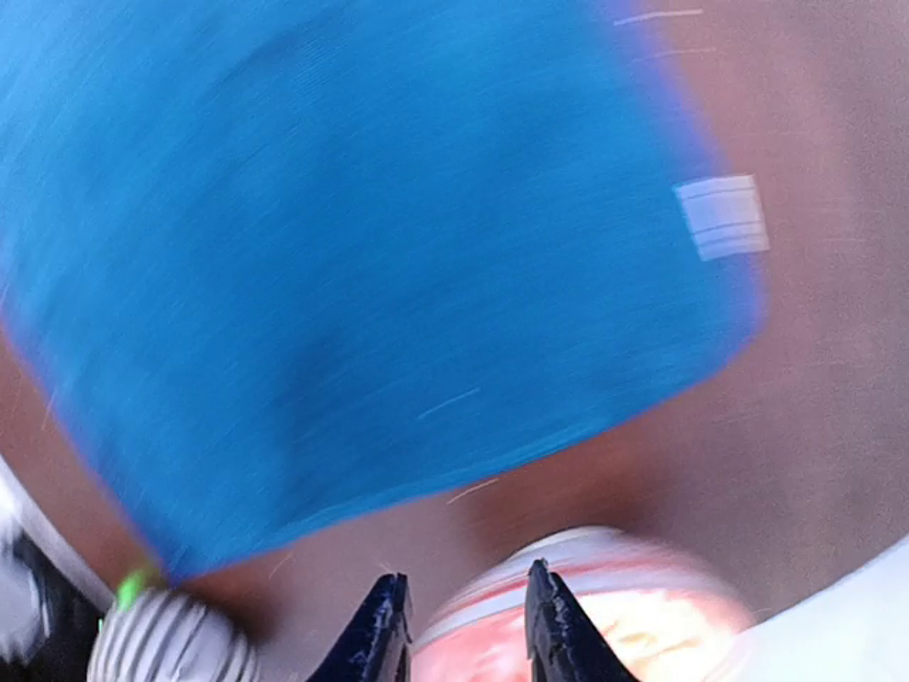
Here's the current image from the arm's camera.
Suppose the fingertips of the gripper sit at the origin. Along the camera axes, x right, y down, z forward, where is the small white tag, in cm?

(7.8, -9.5, 3.7)

